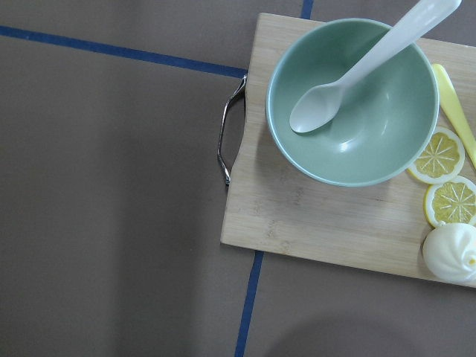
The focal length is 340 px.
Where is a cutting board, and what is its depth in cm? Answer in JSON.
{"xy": [280, 212], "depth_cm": 35.7}
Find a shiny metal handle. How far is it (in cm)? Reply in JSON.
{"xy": [239, 93], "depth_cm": 36.0}
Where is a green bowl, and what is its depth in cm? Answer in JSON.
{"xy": [382, 126], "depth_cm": 31.9}
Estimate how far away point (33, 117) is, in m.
0.370
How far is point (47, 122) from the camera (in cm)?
36.9
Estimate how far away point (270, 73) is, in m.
0.350
